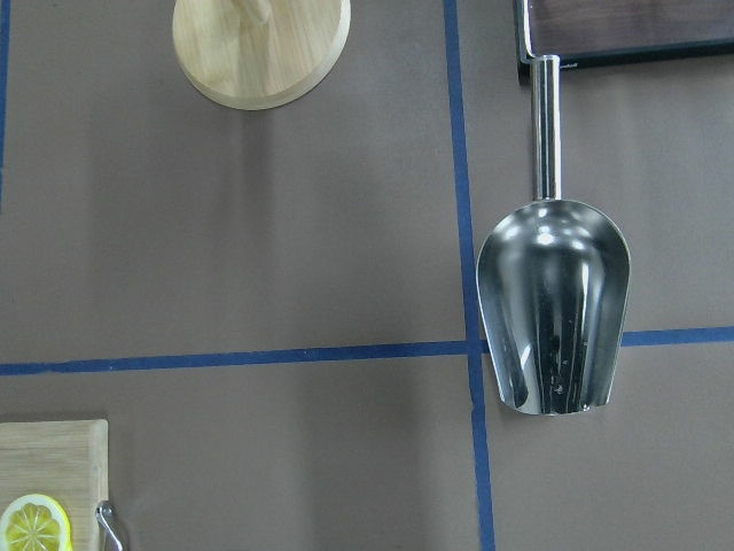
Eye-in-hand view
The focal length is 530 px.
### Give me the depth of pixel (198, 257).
Around 42.9 cm

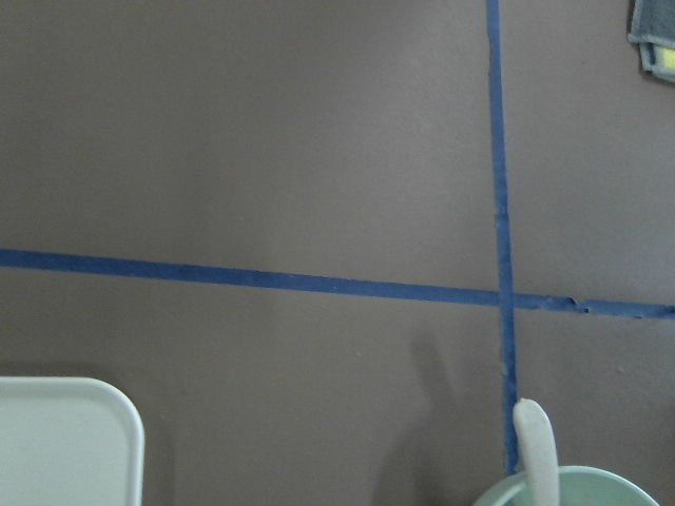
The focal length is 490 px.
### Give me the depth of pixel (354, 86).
Around 35.5 cm

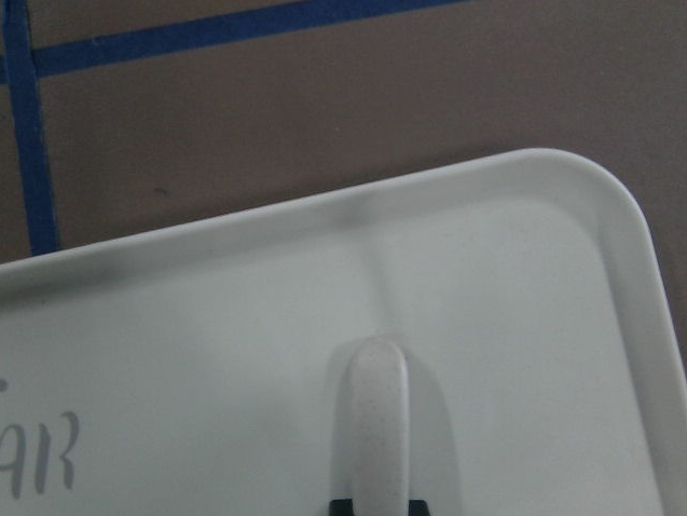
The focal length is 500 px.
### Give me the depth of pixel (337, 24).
Around 16.9 cm

